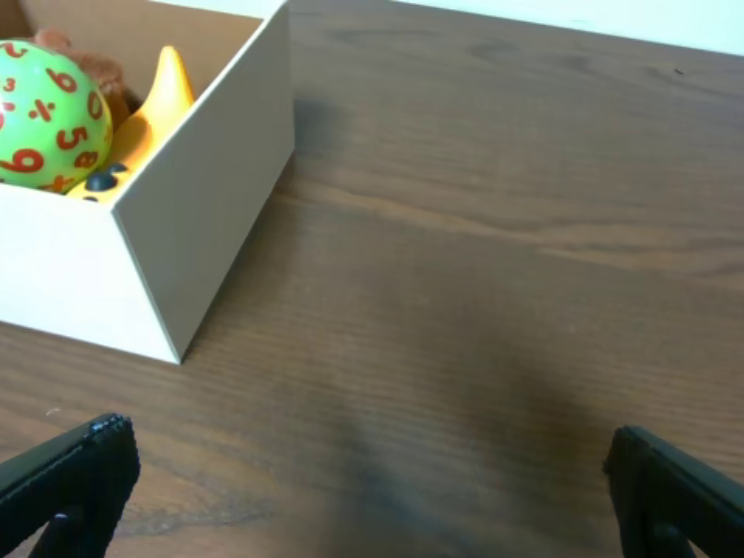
Measured left/right from the fingertips, the box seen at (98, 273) sits 0.106 m to the left.
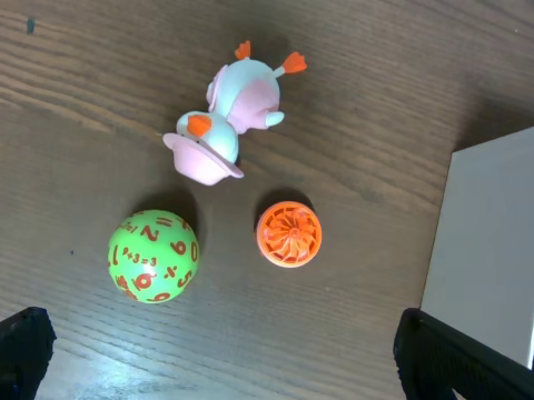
Measured left/right from the fingertips, the pink duck toy sits 0.019 m to the right.
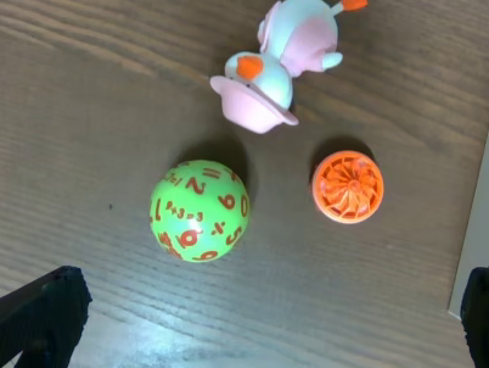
Measured left/right from the fingertips, the pink duck toy sits 0.021 m to the right.
